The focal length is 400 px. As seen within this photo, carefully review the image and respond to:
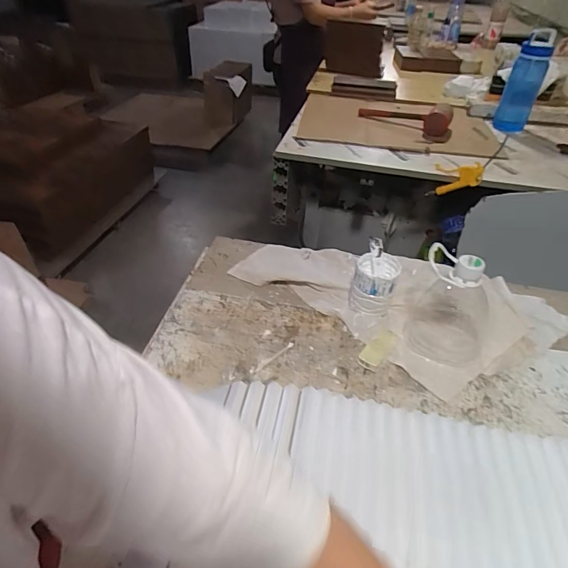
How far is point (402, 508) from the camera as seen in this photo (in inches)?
14.92

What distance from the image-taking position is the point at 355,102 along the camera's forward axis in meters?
1.740

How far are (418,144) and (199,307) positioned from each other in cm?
102.2

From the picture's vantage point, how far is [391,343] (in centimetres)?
57.8

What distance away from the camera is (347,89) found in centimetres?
178.0

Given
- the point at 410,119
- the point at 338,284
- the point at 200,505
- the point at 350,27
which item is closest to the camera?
the point at 200,505

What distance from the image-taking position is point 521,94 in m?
1.387

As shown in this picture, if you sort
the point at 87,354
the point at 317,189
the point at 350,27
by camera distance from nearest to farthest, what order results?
the point at 87,354, the point at 317,189, the point at 350,27

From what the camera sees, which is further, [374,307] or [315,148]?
[315,148]

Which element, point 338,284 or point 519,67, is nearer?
point 338,284

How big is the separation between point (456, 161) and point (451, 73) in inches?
45.12

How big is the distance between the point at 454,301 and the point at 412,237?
104.7cm

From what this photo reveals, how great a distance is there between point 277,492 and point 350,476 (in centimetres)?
18.3

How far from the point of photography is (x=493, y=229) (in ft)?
3.825

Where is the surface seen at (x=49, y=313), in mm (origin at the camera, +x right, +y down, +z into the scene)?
(-111, 14, 190)

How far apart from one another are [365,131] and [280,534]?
147.0cm

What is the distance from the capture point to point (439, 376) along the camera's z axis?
1.823ft

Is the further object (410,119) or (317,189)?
(317,189)

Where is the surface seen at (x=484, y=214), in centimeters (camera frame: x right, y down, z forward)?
(56.3, -19.6, 112.9)

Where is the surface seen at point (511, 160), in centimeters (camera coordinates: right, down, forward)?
(68.6, -37.2, 121.2)

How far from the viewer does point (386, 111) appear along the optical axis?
5.056ft

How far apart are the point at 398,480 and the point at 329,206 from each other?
144.7cm

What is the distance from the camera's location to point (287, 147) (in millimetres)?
1265
